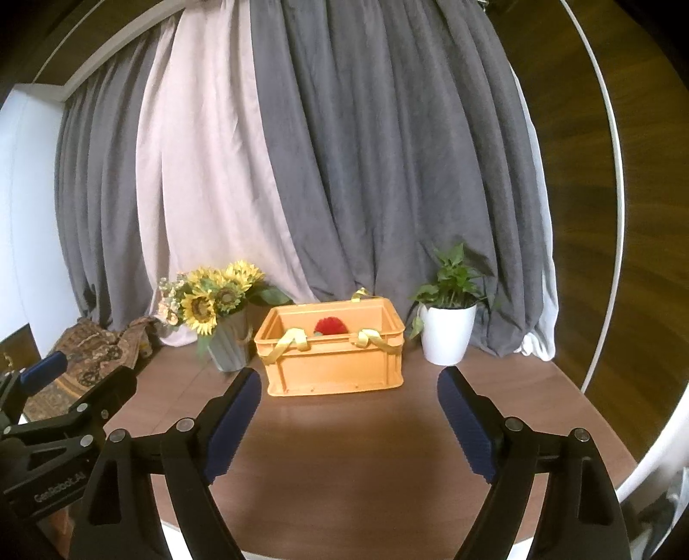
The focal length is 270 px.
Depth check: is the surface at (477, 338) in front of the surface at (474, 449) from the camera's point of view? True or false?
False.
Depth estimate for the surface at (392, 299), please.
Approx. 0.679 m.
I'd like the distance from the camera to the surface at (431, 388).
Approx. 0.509 m.
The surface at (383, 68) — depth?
Approx. 0.454 m.
